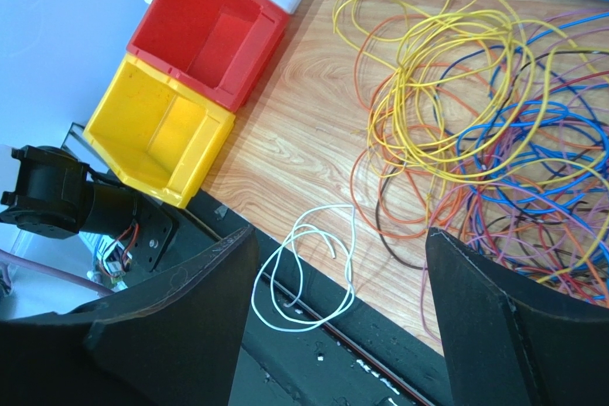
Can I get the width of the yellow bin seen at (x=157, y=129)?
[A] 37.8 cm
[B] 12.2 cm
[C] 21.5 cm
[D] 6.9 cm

[B]

